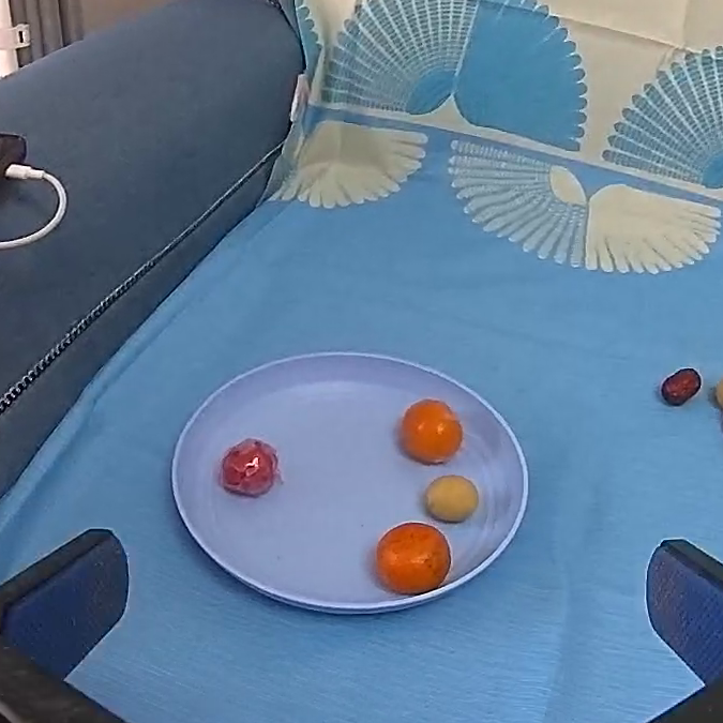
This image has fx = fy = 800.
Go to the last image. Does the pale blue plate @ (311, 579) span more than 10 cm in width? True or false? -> True.
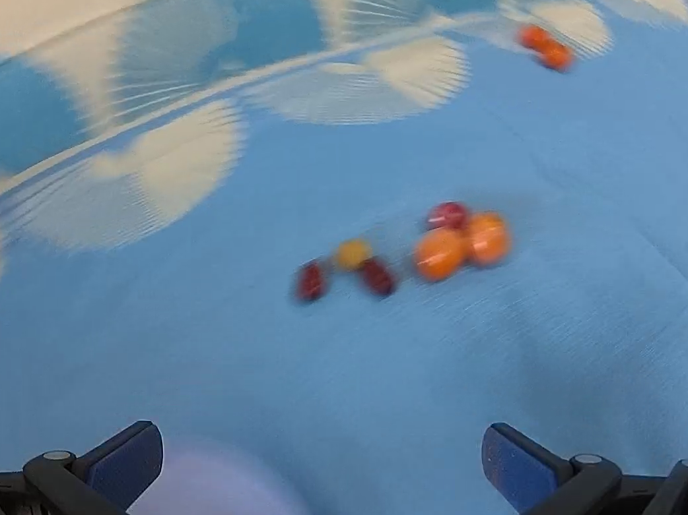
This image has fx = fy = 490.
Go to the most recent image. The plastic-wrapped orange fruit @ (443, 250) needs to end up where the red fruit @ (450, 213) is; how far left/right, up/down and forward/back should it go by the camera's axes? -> Right by 1.2 cm, up by 3.2 cm, forward by 2.2 cm.
